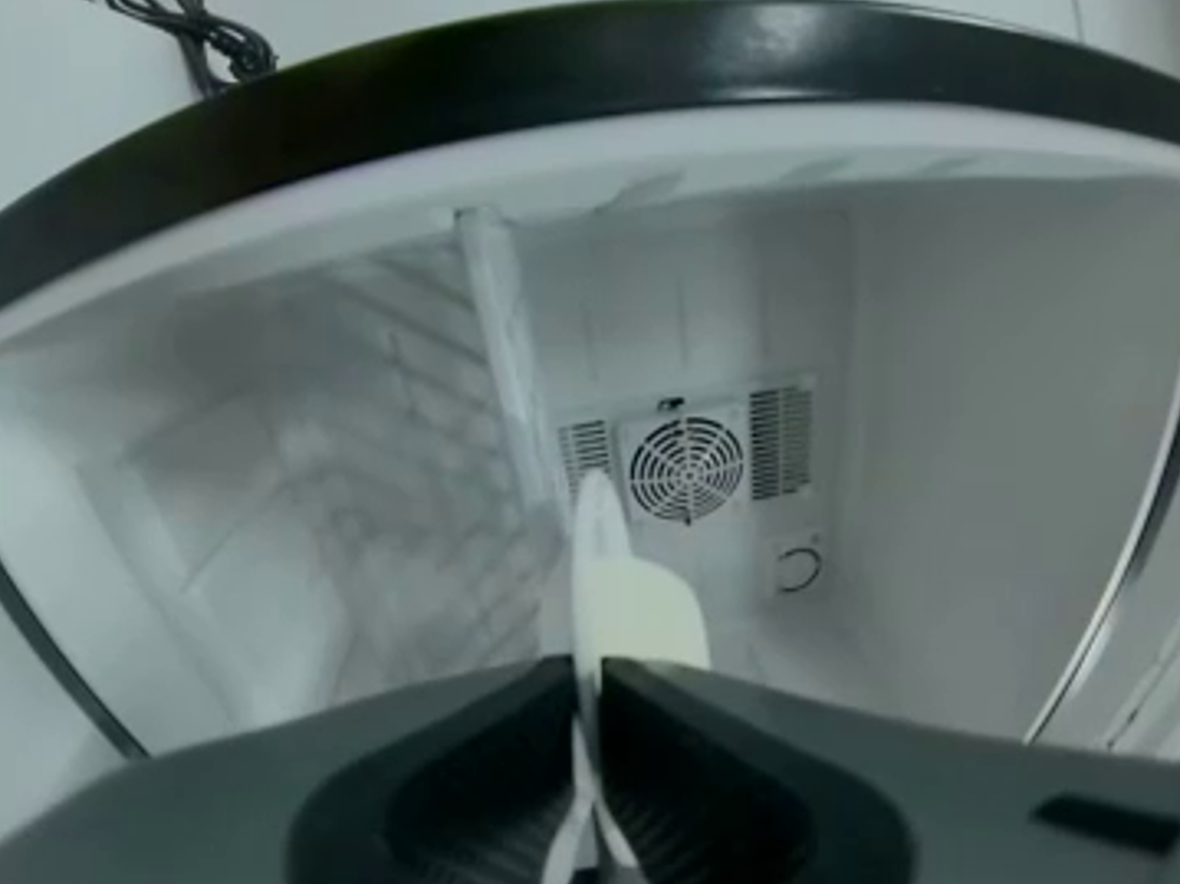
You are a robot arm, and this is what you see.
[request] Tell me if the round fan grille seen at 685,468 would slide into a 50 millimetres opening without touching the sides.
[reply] No
